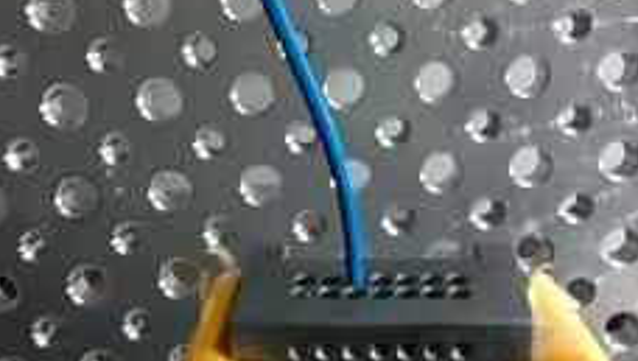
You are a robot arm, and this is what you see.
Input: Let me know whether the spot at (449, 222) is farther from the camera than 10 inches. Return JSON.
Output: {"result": false}
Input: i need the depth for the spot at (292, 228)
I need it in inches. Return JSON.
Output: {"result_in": 7.4}
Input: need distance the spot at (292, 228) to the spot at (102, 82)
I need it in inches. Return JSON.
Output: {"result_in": 2.0}
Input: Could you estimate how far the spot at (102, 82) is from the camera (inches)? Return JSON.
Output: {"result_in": 7.2}
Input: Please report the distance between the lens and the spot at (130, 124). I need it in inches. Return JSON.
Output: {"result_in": 7.3}
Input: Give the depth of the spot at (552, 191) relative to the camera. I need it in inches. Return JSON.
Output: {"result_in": 7.3}
